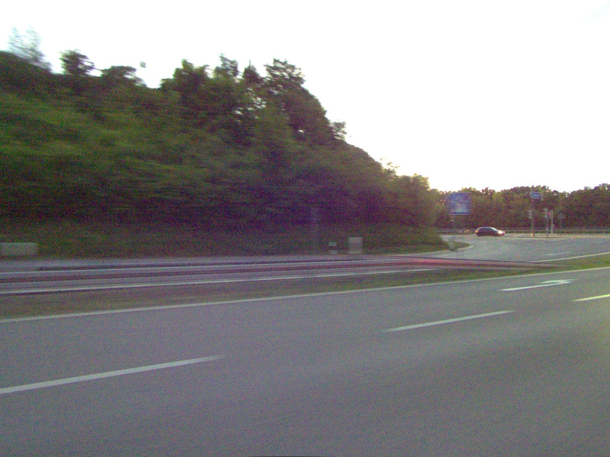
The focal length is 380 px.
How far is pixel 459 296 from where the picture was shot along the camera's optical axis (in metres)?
9.75

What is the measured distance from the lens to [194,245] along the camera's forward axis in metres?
21.6

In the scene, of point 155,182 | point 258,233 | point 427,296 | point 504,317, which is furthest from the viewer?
point 258,233

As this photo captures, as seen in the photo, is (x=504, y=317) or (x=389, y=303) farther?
(x=389, y=303)

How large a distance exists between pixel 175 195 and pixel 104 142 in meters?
6.04

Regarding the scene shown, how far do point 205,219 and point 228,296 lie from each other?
14.2 metres

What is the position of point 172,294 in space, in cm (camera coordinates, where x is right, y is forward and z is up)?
(-339, 941, -163)

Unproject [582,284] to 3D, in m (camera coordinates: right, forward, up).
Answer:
(8.82, 12.34, -1.72)

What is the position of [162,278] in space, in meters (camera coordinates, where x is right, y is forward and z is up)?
(-3.27, 8.46, -1.12)

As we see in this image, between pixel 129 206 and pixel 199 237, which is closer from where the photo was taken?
pixel 129 206

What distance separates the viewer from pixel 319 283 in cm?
1180

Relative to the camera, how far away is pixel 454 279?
13.6 meters

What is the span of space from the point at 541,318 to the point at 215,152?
21.2 meters

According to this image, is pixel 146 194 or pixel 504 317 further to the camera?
pixel 146 194

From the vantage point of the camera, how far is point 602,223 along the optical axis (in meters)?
70.6

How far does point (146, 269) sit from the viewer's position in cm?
832

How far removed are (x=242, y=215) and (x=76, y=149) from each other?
10.2m

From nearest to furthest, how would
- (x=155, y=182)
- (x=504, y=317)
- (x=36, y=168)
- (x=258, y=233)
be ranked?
(x=504, y=317), (x=36, y=168), (x=155, y=182), (x=258, y=233)

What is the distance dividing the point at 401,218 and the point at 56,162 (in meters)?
26.7

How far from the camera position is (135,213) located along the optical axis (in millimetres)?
20994

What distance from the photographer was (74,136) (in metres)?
22.6

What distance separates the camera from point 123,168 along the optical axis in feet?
71.7

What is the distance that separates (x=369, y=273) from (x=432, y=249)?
20.4 metres
